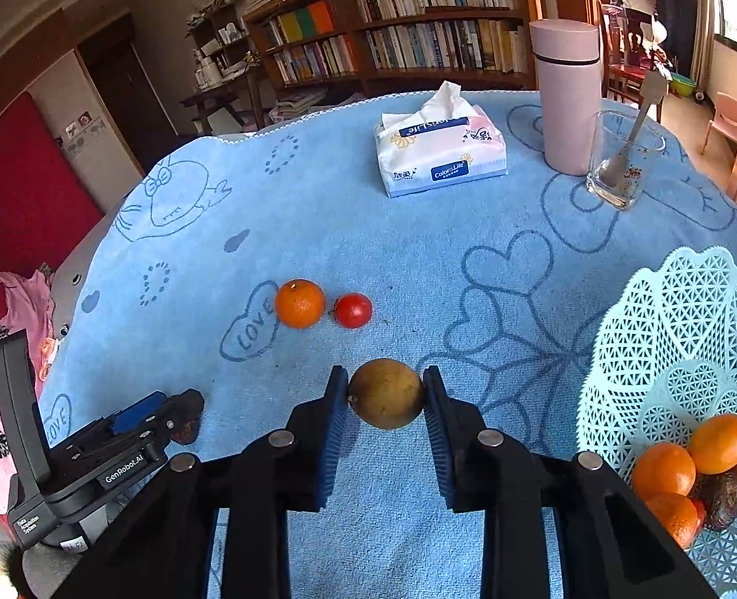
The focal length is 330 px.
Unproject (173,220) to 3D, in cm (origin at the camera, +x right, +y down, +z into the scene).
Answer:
(-27.8, -11.1, 40.4)

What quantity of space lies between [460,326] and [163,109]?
5090mm

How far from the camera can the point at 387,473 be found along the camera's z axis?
0.180m

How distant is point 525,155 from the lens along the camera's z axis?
315mm

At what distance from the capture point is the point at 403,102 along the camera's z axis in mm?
402

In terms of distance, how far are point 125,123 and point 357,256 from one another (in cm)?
464.4

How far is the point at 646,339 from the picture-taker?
6.04 inches

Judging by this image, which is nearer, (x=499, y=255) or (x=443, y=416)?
(x=443, y=416)

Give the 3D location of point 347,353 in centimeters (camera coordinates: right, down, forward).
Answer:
(-1.5, 3.9, 23.7)

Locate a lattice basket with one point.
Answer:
[710, 318]

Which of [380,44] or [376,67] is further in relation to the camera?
[376,67]

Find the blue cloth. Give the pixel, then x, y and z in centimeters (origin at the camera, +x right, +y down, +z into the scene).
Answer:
(419, 264), at (4.1, -2.8, 26.2)

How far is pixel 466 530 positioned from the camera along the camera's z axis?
0.479ft

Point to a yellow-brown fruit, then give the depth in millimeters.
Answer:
(385, 394), 118 millimeters

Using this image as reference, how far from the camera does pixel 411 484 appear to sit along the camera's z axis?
0.172 meters

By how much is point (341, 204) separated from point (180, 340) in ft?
0.715

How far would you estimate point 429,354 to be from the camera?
0.218m

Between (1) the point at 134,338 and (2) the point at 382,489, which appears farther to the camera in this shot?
(1) the point at 134,338

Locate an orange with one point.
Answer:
(300, 303)

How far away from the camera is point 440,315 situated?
232 millimetres

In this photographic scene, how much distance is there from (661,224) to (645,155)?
6.9 centimetres
